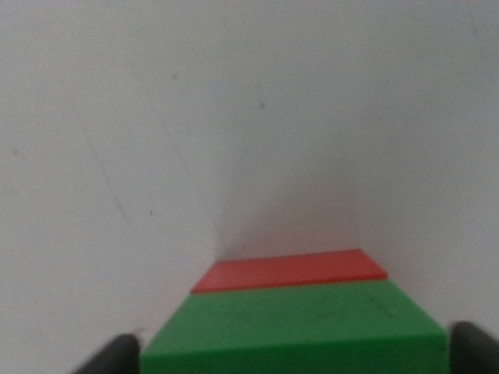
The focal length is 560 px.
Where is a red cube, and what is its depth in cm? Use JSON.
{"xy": [288, 269], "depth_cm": 17.3}
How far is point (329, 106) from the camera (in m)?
0.186
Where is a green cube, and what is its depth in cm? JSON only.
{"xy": [297, 367], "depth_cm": 10.0}
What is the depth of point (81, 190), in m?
0.186
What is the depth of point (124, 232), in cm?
18.8
